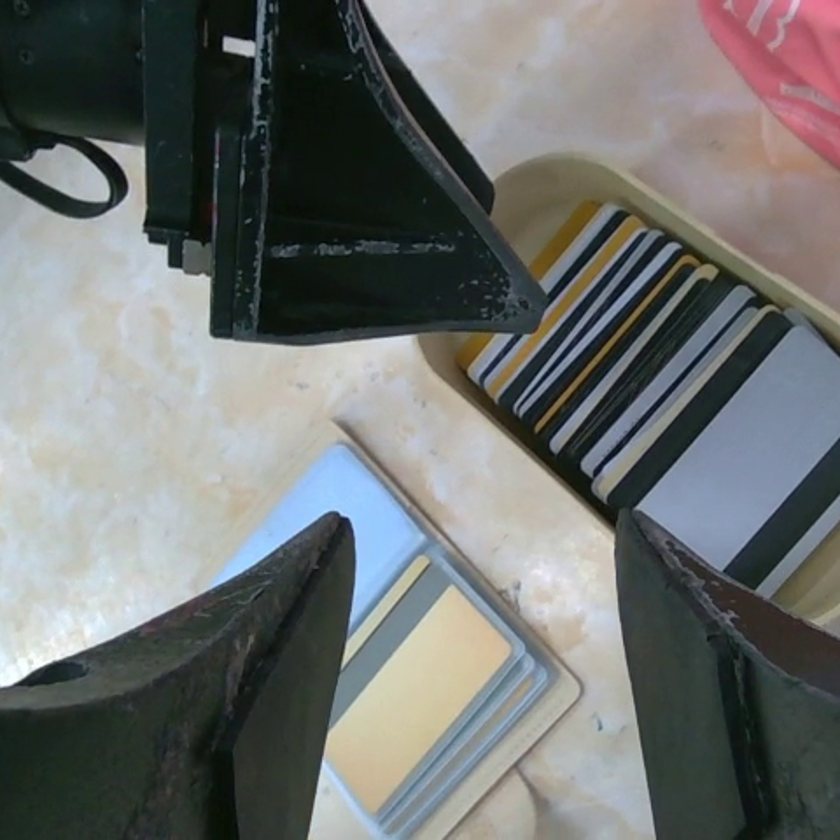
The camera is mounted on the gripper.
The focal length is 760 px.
how far in front of the tool tip is the tan tray @ (548, 184), along the approach
Tell me briefly. Close to 18.1 centimetres.
what sideways move puts the gripper in line with the tan tray @ (548, 184)? Tell me briefly. 2.2 centimetres to the right, approximately.
